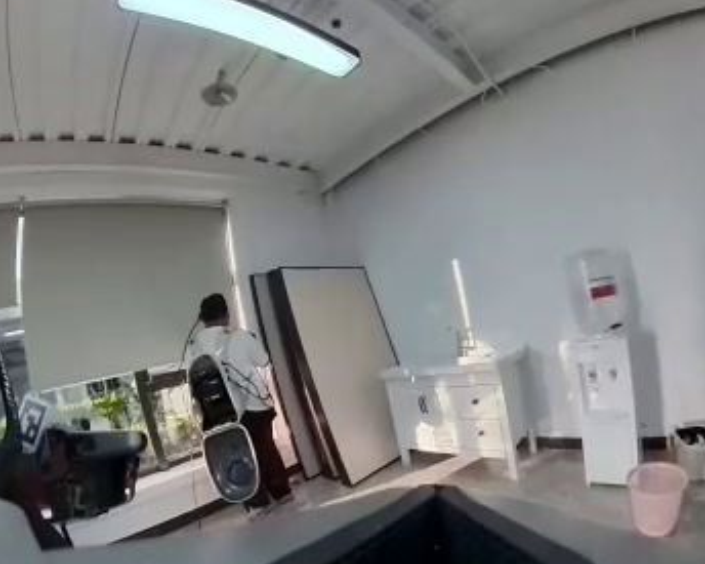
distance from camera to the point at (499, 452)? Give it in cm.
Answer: 163.7 cm
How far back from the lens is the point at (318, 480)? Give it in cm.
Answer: 236.2 cm
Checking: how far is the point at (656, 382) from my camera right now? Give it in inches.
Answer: 48.4 in
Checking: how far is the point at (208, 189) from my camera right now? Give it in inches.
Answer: 114.9 in
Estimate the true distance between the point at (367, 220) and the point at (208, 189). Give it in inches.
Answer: 61.3 in
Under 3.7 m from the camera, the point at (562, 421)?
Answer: Yes
